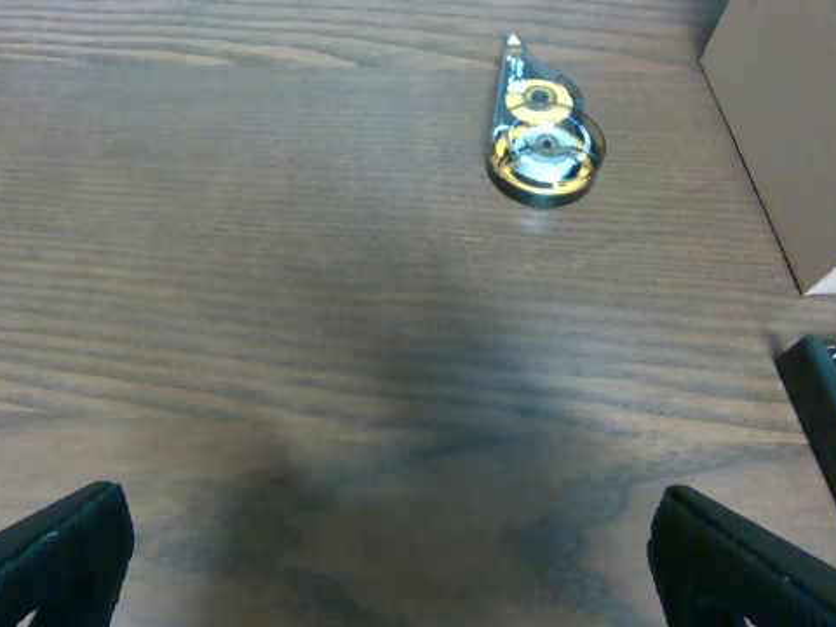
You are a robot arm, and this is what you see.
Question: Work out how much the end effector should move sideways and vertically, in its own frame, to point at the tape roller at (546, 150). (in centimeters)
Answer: right 6.5 cm, up 3.1 cm

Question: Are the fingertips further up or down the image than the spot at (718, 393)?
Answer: down

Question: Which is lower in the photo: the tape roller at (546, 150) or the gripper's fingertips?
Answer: the gripper's fingertips

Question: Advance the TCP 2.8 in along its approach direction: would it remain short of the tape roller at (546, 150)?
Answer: yes

